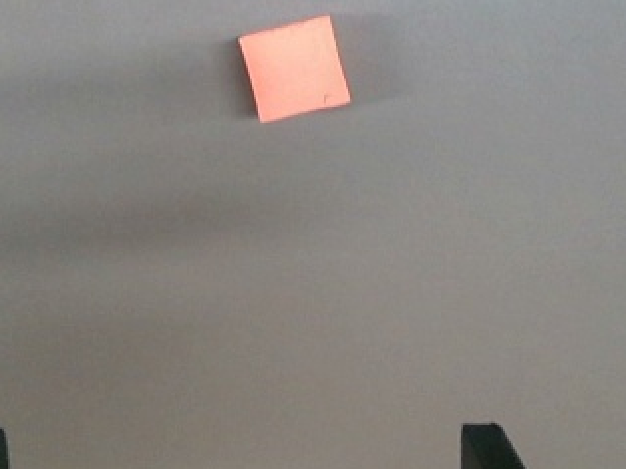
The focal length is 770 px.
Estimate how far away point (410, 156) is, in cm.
59.0
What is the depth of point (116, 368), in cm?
63.4
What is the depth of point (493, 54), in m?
0.57
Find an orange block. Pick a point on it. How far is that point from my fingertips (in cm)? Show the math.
Where the fingertips would meet: pixel (236, 438), depth: about 16.4 cm
Orange block: pixel (293, 60), depth: about 51.8 cm
Ahead = object depth - fingertip depth = 51.8 - 16.4 = 35.4 cm
Right of the fingertips: about 1.5 cm
Down from the fingertips: about -12.5 cm
Straight-line distance = sqrt(ahead^2 + right^2 + down^2) = sqrt(35.4^2 + 1.5^2 + (-12.5)^2) = 37.6 cm
